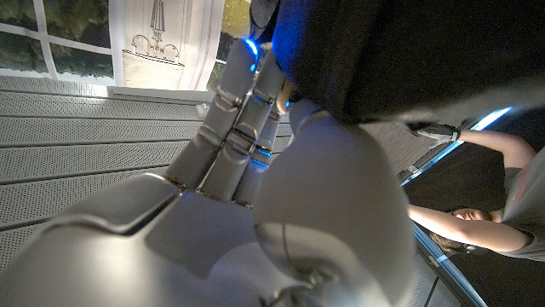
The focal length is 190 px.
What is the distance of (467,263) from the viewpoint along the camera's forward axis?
59.47 inches

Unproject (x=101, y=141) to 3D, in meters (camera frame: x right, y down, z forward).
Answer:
(-0.928, -0.082, 1.051)

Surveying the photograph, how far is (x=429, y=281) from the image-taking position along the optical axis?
1583 mm

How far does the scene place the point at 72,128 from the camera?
1028 mm

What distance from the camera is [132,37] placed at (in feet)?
1.177

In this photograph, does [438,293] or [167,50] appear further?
[438,293]

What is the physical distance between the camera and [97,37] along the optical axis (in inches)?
13.36

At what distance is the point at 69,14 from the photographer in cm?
31.3

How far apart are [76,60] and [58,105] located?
1.117 meters

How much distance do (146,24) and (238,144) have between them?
404 millimetres

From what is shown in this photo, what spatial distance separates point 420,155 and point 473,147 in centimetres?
31.8

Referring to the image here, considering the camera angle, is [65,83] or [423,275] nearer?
[65,83]

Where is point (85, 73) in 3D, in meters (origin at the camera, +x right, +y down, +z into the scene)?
(-0.355, -0.151, 0.366)

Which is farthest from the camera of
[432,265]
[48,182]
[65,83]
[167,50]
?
[432,265]

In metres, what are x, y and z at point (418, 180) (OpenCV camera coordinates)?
(1.306, 0.180, 1.646)

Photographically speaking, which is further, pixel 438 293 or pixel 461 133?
pixel 438 293

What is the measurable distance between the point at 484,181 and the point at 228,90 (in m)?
2.029

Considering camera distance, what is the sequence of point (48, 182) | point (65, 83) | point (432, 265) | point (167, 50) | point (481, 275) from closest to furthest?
point (167, 50), point (48, 182), point (65, 83), point (481, 275), point (432, 265)

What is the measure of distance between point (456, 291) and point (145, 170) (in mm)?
2472

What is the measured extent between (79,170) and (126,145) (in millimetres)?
242

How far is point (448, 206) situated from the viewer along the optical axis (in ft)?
4.950

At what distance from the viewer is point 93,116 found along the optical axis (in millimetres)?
1121

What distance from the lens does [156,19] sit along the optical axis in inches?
14.20
